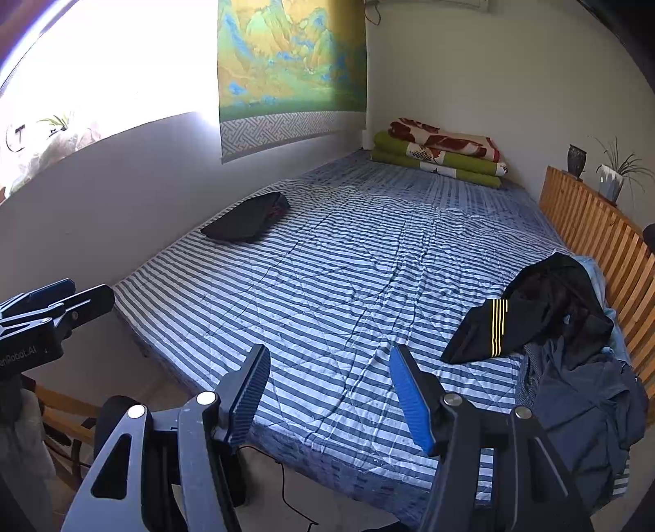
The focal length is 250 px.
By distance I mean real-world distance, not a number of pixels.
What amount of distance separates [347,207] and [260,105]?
0.571 metres

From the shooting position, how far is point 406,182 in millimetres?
1228

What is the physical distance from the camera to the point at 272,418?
317 millimetres

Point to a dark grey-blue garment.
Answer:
(586, 413)

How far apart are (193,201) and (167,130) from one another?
0.283 meters

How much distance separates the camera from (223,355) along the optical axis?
404mm

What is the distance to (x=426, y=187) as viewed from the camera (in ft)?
3.830

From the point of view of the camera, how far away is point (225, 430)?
0.068 metres

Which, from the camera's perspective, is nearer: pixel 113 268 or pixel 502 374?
pixel 502 374

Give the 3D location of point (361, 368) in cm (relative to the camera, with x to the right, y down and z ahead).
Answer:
(5.1, 13.0, 37.8)

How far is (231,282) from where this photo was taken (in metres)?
0.561

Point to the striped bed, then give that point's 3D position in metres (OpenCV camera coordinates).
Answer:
(348, 278), at (0.043, -0.012, 0.561)

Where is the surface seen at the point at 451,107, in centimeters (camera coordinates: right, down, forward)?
(93.9, -136.4, 141.8)

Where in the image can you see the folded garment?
(246, 219)

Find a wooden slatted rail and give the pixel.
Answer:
(594,233)

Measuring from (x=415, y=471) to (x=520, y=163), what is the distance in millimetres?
2129

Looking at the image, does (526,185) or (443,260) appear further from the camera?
(526,185)

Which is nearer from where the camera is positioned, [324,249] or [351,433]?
[351,433]

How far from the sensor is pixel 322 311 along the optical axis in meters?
0.482

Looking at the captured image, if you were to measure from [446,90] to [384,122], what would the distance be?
616mm

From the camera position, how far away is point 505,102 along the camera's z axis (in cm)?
116.8
